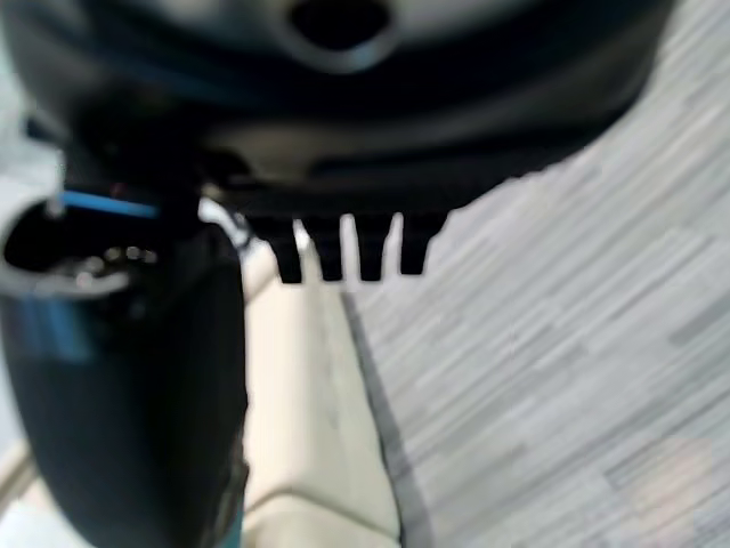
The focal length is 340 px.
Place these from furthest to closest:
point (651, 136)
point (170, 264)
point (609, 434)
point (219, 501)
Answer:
point (651, 136)
point (609, 434)
point (219, 501)
point (170, 264)

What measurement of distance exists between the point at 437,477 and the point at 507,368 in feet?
1.018

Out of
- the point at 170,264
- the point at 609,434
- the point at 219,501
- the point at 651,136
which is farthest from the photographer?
the point at 651,136

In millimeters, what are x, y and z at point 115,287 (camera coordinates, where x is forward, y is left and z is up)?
(54, 39, 0)

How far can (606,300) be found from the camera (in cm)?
75.3

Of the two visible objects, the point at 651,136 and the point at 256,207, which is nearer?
the point at 256,207

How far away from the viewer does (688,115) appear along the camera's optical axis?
0.843 m

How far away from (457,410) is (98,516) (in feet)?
2.996

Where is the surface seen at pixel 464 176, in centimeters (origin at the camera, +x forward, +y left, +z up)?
(6.3, -1.8, 2.0)

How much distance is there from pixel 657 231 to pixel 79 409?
986 mm

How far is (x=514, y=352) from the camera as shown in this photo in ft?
2.791

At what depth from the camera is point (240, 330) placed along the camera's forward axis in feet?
0.271

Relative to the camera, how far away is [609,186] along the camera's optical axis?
0.915 metres

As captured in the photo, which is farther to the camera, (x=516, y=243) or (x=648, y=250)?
(x=516, y=243)

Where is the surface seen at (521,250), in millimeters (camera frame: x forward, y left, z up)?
(1036, -474, 106)

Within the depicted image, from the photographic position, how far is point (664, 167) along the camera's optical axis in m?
0.820

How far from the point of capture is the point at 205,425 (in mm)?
73

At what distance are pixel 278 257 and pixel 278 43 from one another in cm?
8.4

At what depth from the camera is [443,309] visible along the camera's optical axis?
117.4cm

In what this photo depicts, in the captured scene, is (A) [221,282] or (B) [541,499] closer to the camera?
(A) [221,282]

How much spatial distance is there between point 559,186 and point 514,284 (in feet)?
1.200

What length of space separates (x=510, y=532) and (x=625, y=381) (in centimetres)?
35.5

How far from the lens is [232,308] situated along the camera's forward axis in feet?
0.254
